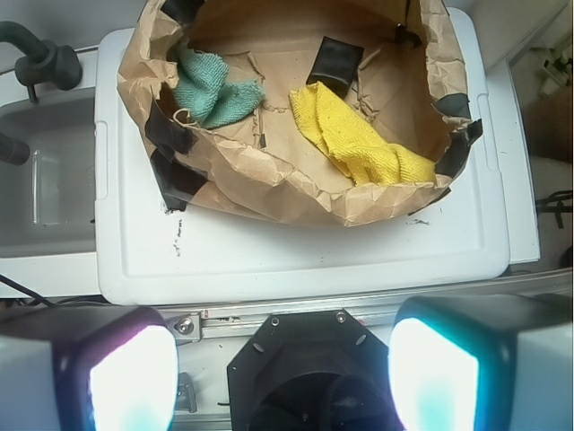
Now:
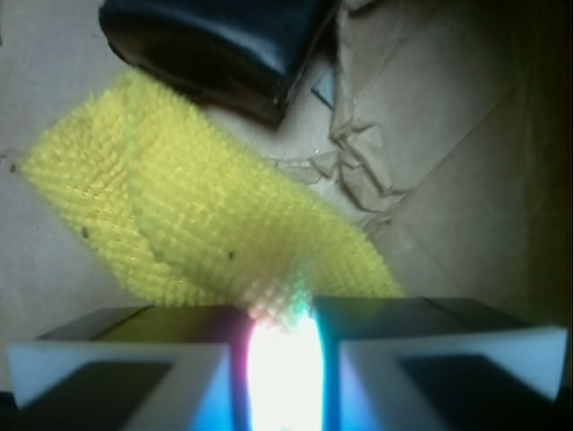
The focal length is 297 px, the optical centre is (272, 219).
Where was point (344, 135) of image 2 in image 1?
[361, 98]
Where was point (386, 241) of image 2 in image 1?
[374, 123]
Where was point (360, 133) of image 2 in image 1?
[365, 97]
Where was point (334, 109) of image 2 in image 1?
[357, 92]
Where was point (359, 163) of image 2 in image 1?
[365, 104]
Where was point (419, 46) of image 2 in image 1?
[378, 74]
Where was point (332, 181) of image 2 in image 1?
[359, 109]
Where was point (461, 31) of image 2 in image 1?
[390, 68]
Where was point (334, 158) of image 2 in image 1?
[359, 104]
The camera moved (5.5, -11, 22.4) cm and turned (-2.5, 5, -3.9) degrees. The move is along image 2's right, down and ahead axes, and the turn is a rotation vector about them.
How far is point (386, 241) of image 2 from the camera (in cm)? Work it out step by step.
In image 1: (374, 123)
Lens distortion: small
Without the rotation = (374, 123) rotated by (2.5, -5, 3.9) degrees = (354, 118)
Disparity in y = 118 − 241 = -123 px
Pixels from centre = 118 − 219 = -101 px
Depth = (focal length × move down − pixels from centre × move ahead) ÷ disparity = (297 × (-11) − (-101) × 22.4) ÷ (-123) = (-3267 − (-2262.4)) ÷ (-123) = -1004.6 ÷ (-123) = 8.2 cm
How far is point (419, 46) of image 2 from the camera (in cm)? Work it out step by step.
In image 1: (378, 74)
Lens distortion: too large to triangulate
Estimated depth ≈ 7.5 cm
